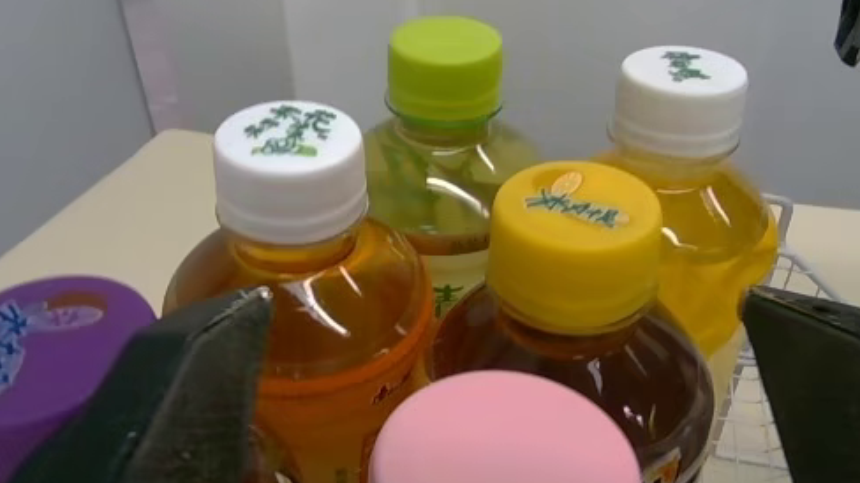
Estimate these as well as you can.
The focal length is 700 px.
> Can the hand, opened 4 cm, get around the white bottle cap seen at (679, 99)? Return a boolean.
true
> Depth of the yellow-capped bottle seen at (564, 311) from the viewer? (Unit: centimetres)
11.6
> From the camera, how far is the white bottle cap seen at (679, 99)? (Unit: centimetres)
14.9
